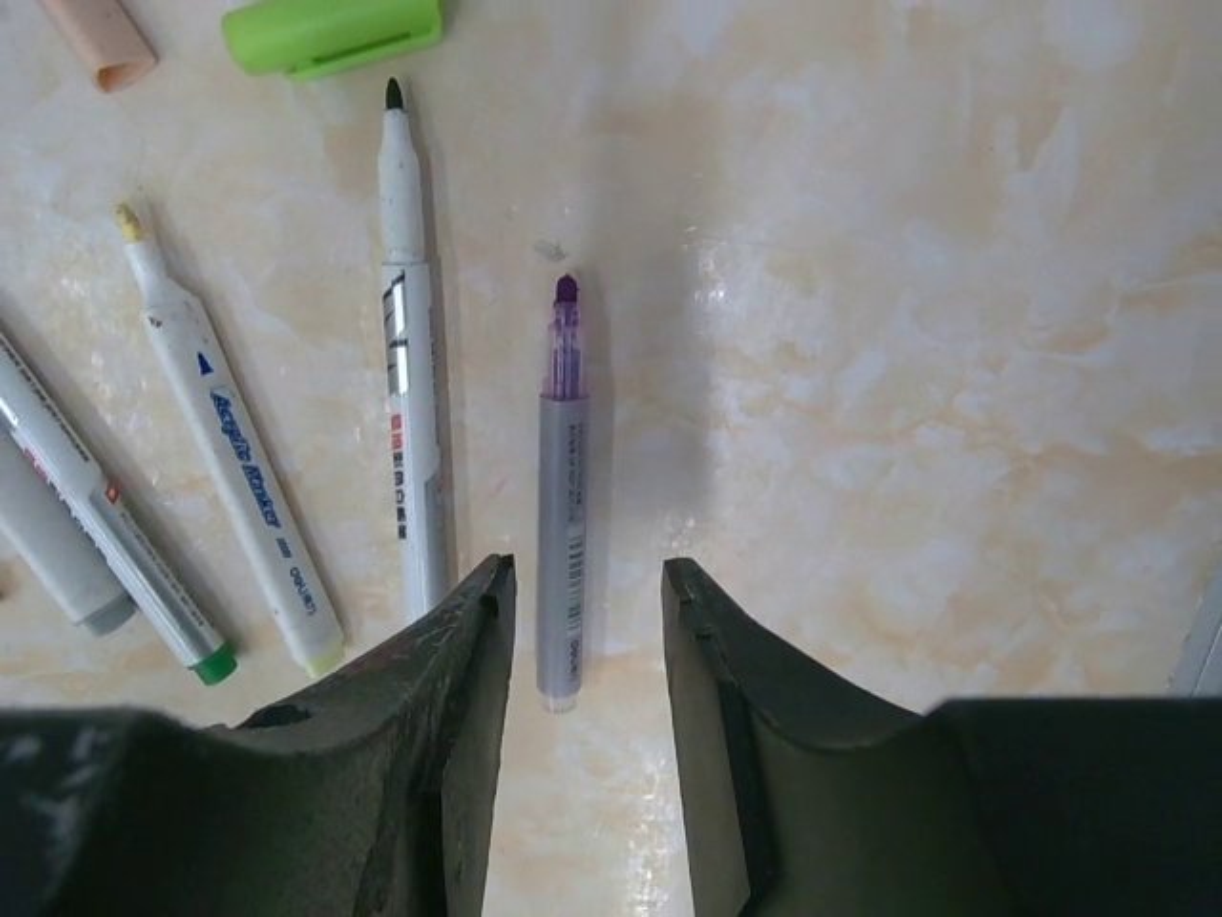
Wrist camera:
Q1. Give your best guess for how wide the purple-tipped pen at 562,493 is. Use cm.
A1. 1.1 cm

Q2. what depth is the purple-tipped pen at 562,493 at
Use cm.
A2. 16.9 cm

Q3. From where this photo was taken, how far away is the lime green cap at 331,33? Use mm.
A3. 138 mm

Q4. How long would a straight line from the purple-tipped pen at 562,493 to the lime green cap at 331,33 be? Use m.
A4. 0.101 m

